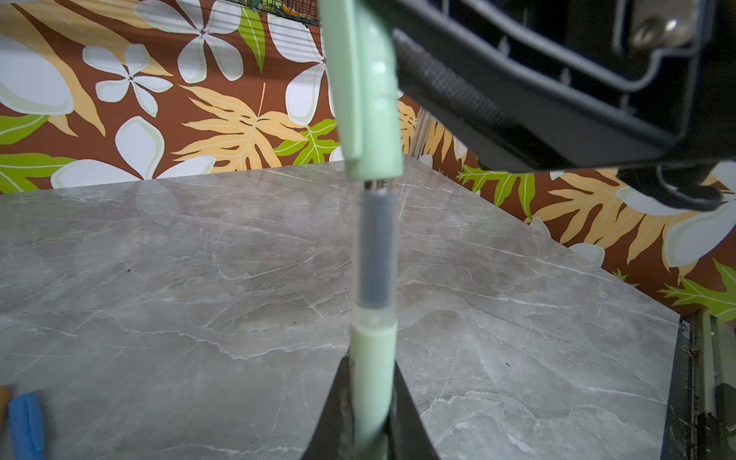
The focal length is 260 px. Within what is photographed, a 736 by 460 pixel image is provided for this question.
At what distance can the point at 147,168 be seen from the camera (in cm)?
46.6

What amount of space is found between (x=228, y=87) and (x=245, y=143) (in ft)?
0.335

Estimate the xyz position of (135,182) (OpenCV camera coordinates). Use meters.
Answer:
(-0.408, -0.074, 0.455)

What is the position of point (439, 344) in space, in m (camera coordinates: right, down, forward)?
(0.090, 0.135, 0.318)

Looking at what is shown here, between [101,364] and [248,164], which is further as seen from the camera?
[248,164]

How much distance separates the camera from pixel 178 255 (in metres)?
0.345

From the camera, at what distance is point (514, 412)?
0.271 meters

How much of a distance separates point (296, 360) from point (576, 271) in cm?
53.9

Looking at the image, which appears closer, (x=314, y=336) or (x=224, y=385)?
(x=224, y=385)

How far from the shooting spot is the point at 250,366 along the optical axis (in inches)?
10.06

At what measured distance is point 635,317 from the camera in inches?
16.92

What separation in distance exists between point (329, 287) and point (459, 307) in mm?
187

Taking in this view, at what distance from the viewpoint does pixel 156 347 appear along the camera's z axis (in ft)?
0.828

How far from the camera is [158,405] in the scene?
217 mm

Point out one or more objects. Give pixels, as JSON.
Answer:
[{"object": "pale green pen", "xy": [372, 355]}, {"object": "light green pen cap", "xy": [364, 100]}]

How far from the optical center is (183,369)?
0.242 metres

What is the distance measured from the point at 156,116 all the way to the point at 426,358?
21.60 inches

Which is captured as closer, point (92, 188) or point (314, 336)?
point (314, 336)
